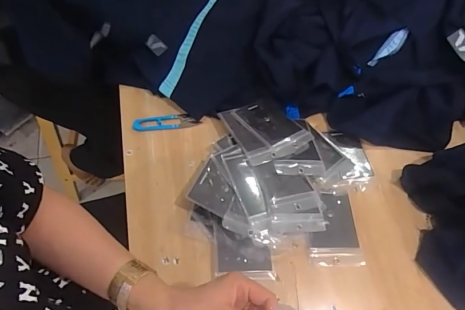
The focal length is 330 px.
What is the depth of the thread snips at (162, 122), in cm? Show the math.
Opposite edges: (131, 127), (201, 121)
Physical span ≈ 12.7 cm
Span in the image = √((201 − 131)² + (127 − 121)²) = 70 px
Distance = focal length × physical span ÷ span in the image = 330 × 12.7 ÷ 70 = 59.9 cm
